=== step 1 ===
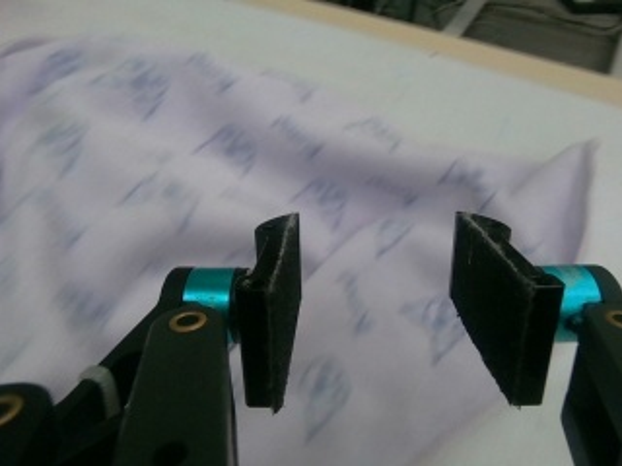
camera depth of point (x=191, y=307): 7.6cm
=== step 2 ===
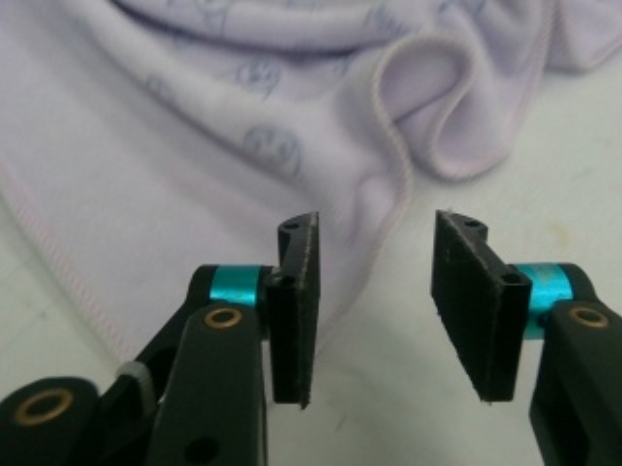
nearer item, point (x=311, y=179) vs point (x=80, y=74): Point (x=311, y=179)
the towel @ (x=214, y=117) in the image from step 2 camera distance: 16.4cm
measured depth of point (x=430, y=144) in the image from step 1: 25.7cm
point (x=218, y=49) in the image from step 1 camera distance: 33.3cm
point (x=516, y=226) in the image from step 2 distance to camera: 14.7cm
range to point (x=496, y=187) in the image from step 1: 23.3cm
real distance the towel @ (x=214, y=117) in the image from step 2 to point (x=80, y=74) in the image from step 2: 8.0cm
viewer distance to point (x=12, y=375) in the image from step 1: 17.6cm
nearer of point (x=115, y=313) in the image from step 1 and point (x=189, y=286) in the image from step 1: Point (x=189, y=286) in the image from step 1
